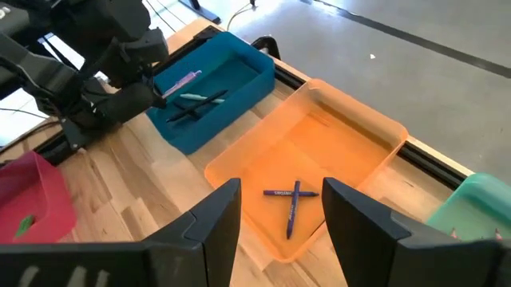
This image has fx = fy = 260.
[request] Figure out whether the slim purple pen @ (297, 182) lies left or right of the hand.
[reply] Easy: right.
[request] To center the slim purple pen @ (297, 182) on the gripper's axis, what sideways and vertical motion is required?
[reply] Move the gripper 4.7 centimeters right and 14.7 centimeters down.
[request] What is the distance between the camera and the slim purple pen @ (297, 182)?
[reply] Depth: 41.2 centimeters.
